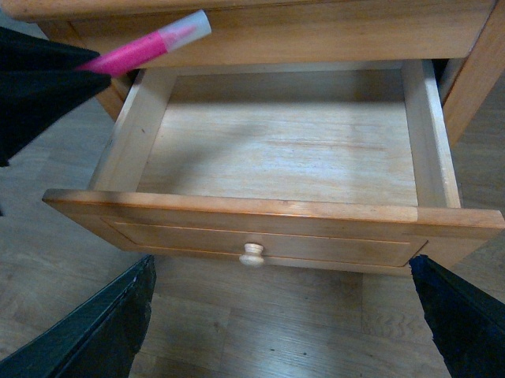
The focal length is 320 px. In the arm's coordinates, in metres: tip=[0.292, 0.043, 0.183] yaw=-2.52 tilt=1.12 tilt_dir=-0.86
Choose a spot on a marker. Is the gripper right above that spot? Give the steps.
Marker: at (150, 47)
Spot straight below the gripper: (309, 373)
Offset right in the image ~ -0.076 m
Offset up in the image ~ 0.149 m
Image right, in the arm's axes = (cos(yaw), sin(yaw)) = (cos(-2.52), sin(-2.52)) = (-0.813, -0.582)
Image up, in the arm's axes = (-sin(yaw), cos(yaw)) = (0.582, -0.813)
Move = offset right * image right + offset up * image up = -0.076 * (-0.813, -0.582) + 0.149 * (0.582, -0.813) = (0.149, -0.077) m
New position = tip + move = (0.292, 0.043) + (0.149, -0.077) = (0.441, -0.034) m
Distance to move = sqrt(0.149**2 + (-0.077)**2) = 0.168 m
Lined up (within 0.02 m)? 0.168 >= 0.02, so no
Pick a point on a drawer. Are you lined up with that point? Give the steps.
Drawer: at (267, 211)
Spot straight below the gripper: (309, 373)
Offset right in the image ~ -0.016 m
Offset up in the image ~ 0.083 m
Image right, in the arm's axes = (cos(yaw), sin(yaw)) = (cos(-2.52), sin(-2.52)) = (-0.813, -0.582)
Image up, in the arm's axes = (-sin(yaw), cos(yaw)) = (0.582, -0.813)
Move = offset right * image right + offset up * image up = -0.016 * (-0.813, -0.582) + 0.083 * (0.582, -0.813) = (0.061, -0.058) m
New position = tip + move = (0.292, 0.043) + (0.061, -0.058) = (0.353, -0.015) m
Distance to move = sqrt(0.061**2 + (-0.058)**2) = 0.084 m
Lined up (within 0.02 m)? 0.084 >= 0.02, so no
